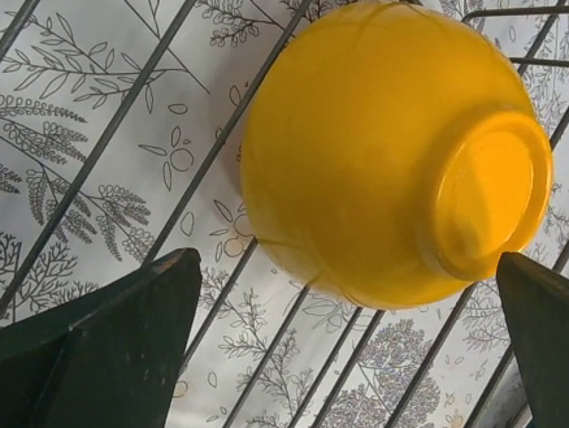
- Is the yellow bowl near [398, 159] on the gripper's right or left side?
- I'm going with right.
- Quick one: depth of the yellow bowl near [398, 159]? [cm]
- Estimated at 13.3cm.
